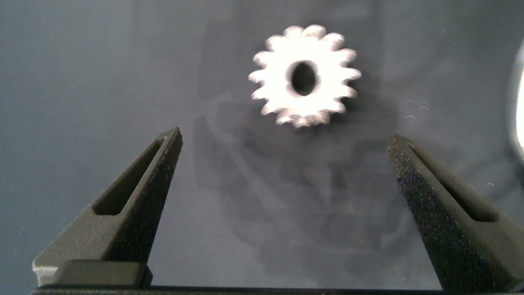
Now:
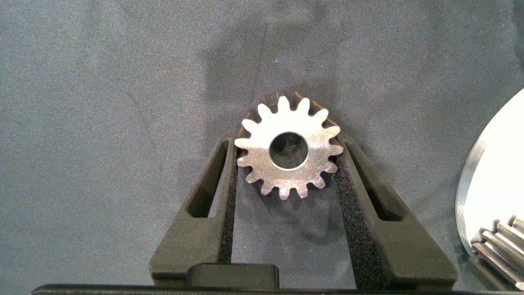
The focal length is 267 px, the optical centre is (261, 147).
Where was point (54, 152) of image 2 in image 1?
[121, 115]
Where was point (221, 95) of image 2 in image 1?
[249, 41]
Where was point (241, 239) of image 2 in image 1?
[284, 178]
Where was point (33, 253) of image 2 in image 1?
hidden
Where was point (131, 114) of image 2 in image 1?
[176, 71]
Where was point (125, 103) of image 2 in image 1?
[170, 63]
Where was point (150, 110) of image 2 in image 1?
[191, 65]
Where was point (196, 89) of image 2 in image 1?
[227, 39]
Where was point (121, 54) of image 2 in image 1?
[162, 19]
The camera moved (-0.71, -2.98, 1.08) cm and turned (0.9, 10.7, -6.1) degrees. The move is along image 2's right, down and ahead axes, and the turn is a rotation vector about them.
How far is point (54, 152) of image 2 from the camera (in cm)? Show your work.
In image 1: (121, 115)
Lens distortion: small
Without the rotation = (121, 115) rotated by (-0.9, -10.7, 6.1) degrees = (55, 96)
Shift in y = 96 − 152 = -56 px
Pixels from centre = 96 − 147 = -51 px
Depth = (focal length × move down − pixels from centre × move ahead) ÷ shift = (267 × (-2.98) − (-51) × 1.08) ÷ (-56) = (-795.66 − (-55.08)) ÷ (-56) = -740.58 ÷ (-56) = 13.2 cm
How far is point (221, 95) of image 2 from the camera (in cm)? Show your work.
In image 1: (249, 41)
Lens distortion: small
Without the rotation = (249, 41) rotated by (-0.9, -10.7, 6.1) degrees = (210, 40)
Shift in y = 40 − 95 = -55 px
Pixels from centre = 40 − 147 = -107 px
Depth = (focal length × move down − pixels from centre × move ahead) ÷ shift = (267 × (-2.98) − (-107) × 1.08) ÷ (-55) = (-795.66 − (-115.56)) ÷ (-55) = -680.1 ÷ (-55) = 12.4 cm
